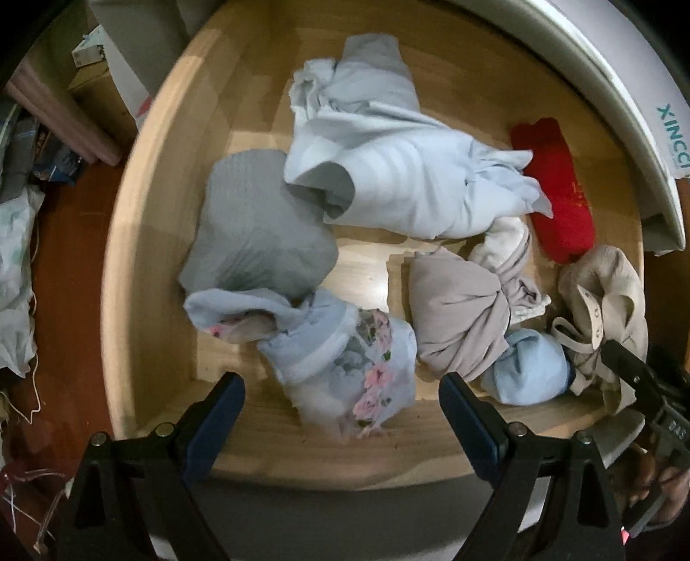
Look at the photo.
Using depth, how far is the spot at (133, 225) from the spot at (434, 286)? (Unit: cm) About 15.1 centimetres.
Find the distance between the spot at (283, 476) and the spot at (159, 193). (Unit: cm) About 14.3 centimetres.
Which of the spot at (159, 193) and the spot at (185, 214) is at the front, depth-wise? The spot at (159, 193).
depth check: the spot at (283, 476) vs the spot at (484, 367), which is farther The spot at (484, 367).
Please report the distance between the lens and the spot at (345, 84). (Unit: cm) About 11.7 centimetres.
